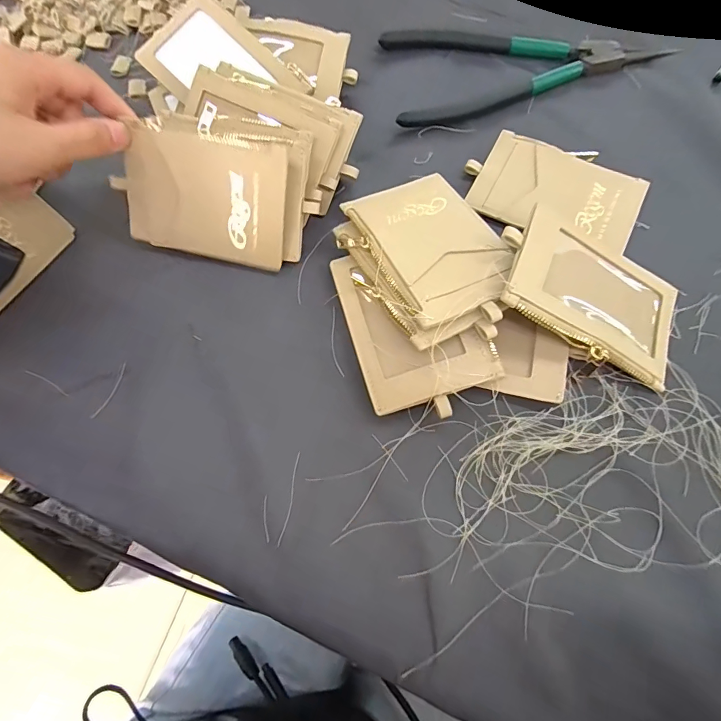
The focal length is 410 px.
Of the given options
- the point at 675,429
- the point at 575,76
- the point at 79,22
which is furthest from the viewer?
the point at 79,22

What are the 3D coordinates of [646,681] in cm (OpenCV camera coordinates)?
(13.0, 14.5, 18.7)

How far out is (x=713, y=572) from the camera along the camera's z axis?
198 millimetres

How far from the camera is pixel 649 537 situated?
0.207 metres

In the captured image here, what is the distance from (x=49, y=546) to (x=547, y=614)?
773 millimetres

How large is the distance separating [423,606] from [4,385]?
0.276 meters

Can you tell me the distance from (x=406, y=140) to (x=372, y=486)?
0.259m

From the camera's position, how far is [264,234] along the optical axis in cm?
26.9

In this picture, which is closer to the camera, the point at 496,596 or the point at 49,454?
the point at 496,596

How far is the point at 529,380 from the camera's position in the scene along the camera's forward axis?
0.234 metres

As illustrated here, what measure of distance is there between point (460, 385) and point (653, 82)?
0.322 m

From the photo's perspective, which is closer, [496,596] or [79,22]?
[496,596]

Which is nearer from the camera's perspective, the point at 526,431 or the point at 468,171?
the point at 526,431

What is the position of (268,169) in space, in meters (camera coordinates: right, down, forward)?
(-0.055, -0.115, 0.249)

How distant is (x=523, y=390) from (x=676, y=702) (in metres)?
0.151

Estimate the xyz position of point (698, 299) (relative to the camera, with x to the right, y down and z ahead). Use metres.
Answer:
(0.213, -0.039, 0.261)

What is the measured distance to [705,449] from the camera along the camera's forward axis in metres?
0.223

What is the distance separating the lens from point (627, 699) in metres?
0.185

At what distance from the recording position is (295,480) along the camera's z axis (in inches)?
8.90

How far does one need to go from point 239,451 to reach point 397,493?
0.294 feet

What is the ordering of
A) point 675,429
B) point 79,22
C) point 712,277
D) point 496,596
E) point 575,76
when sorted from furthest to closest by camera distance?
point 79,22
point 575,76
point 712,277
point 675,429
point 496,596

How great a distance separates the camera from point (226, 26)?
0.305 m

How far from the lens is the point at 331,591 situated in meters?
0.203
